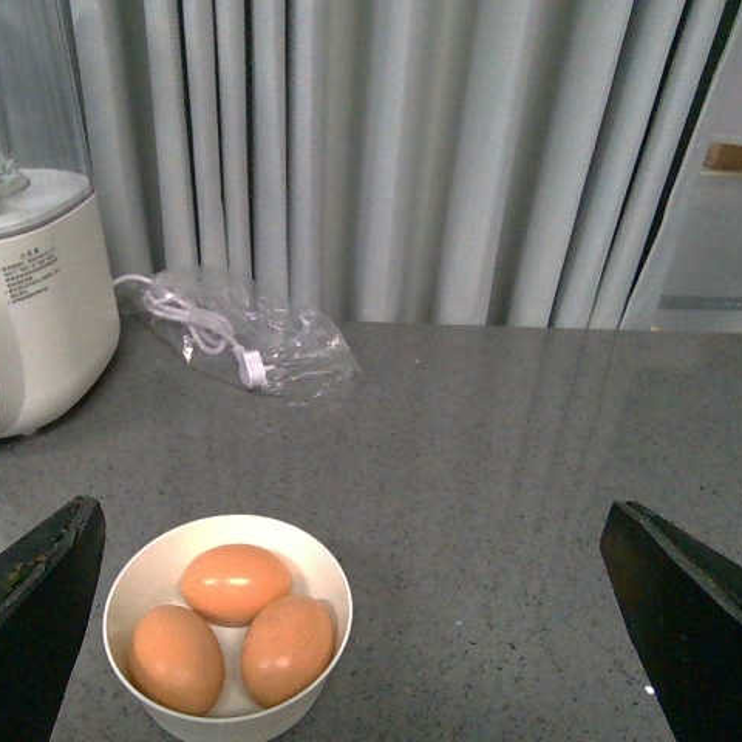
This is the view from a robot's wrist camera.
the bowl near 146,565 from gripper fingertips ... 249mm
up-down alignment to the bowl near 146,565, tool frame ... down by 176mm
